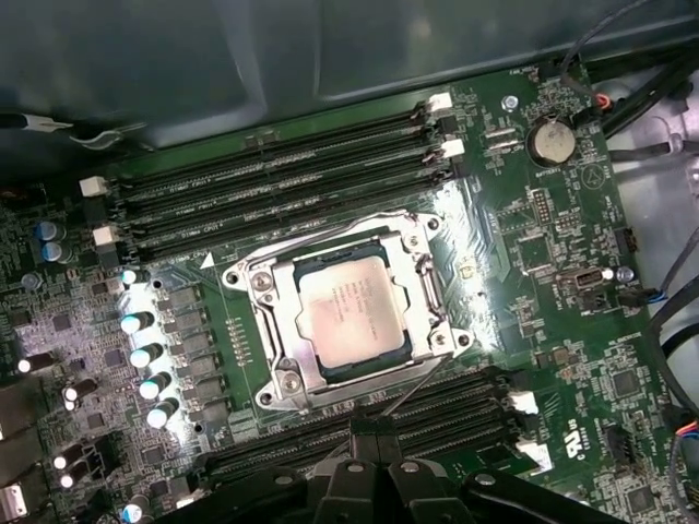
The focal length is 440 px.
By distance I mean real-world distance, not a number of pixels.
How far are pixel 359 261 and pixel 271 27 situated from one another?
0.10 meters

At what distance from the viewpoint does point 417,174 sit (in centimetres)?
19.9

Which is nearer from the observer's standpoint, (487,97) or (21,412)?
(21,412)

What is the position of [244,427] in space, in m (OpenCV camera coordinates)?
(-0.046, 0.071, 0.192)

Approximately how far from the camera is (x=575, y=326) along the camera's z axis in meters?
0.21

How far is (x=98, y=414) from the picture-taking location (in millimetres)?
185

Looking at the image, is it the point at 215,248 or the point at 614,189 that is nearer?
the point at 215,248

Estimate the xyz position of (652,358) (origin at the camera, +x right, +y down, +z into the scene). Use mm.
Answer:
(150, 45, 211)

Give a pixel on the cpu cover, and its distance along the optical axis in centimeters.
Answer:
(287, 326), 18.8 centimeters

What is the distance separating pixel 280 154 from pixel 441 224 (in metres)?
0.08

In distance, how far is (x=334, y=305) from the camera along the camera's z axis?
189 mm

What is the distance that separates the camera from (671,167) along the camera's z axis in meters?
0.23

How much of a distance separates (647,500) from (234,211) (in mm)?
243

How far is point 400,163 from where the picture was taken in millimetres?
196

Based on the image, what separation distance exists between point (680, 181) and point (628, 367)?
105mm

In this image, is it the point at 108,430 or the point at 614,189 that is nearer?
the point at 108,430

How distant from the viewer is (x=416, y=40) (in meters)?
0.16

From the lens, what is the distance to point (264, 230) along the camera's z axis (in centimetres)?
19.2
